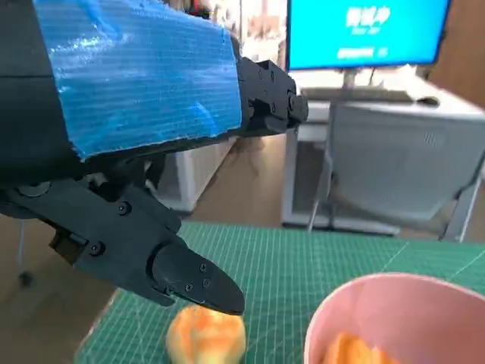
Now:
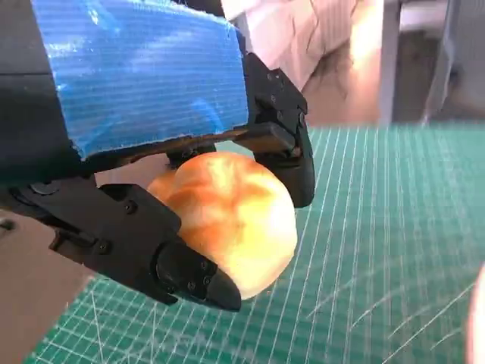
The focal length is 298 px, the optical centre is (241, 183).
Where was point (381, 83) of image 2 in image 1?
[285, 172]
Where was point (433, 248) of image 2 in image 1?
[308, 311]
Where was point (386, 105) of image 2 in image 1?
[288, 189]
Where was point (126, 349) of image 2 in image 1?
out of view
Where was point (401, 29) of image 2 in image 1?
[298, 139]
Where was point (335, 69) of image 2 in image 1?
[248, 150]
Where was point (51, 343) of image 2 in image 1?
out of view
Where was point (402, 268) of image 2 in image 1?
[292, 323]
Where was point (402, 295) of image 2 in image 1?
[291, 338]
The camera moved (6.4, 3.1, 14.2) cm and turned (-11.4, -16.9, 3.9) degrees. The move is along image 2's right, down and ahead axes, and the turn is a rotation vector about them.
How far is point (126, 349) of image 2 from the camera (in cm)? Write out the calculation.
Match in image 1: out of view, so can't triangulate
Depth by eye ≈ 18.0 cm
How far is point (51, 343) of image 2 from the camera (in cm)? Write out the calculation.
Match in image 1: out of view, so can't triangulate
Depth by eye ≈ 19.4 cm
